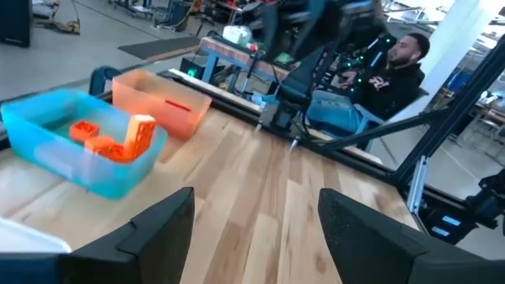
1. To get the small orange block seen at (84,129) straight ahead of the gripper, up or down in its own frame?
Down.
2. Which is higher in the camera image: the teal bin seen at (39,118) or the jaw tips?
The teal bin seen at (39,118).
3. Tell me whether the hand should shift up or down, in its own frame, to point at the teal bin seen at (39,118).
Down.
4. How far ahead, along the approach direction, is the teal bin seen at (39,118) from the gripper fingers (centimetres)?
29.9 centimetres.
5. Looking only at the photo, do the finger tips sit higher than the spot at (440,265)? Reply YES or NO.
YES.
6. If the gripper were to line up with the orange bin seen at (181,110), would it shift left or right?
Left.
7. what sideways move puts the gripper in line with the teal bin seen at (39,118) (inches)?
Left by 12.0 inches.
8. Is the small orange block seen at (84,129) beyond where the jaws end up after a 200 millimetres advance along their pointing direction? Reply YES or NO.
YES.
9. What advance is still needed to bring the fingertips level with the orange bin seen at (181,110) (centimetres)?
42.3 centimetres.
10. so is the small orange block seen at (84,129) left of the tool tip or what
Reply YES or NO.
YES.
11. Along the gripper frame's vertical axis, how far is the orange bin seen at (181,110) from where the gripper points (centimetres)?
Down by 4.5 centimetres.
